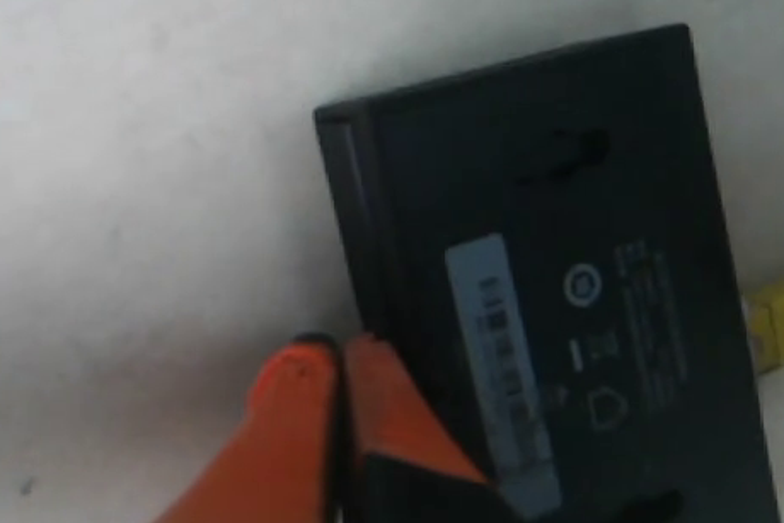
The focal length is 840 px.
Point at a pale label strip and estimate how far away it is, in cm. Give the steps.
Position in the image: (501, 365)
Endpoints: (472, 240), (536, 517)
Apparent size = √((536 - 472)² + (517 - 240)²) = 284 px
Physical size ≈ 3.8 cm
Distance = focal length · physical size / apparent size = 840 · 3.8 / 284 = 11.2 cm
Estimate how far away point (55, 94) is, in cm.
11.7
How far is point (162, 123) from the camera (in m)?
0.121
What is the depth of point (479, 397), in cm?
11.0
